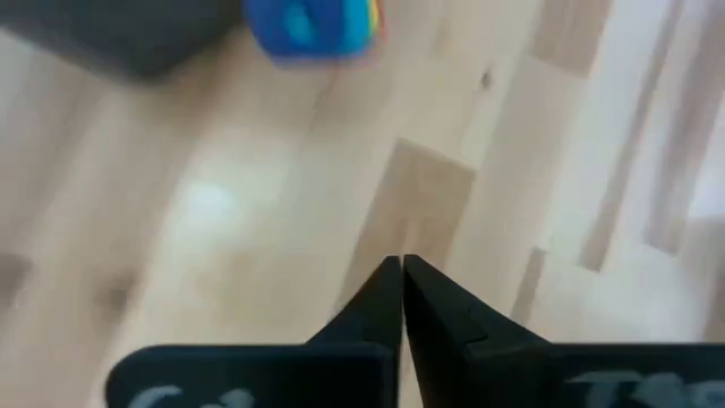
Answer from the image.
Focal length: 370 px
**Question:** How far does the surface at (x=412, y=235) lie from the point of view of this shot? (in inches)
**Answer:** 7.6 in.

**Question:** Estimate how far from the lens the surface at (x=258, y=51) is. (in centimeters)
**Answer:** 18.6 cm.

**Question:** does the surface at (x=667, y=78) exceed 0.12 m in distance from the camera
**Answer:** Yep.

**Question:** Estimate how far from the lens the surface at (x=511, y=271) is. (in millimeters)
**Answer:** 199 mm.

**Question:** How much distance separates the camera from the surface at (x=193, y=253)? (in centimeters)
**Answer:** 17.7 cm.

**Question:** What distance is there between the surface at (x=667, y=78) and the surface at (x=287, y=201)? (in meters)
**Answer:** 0.237 m.

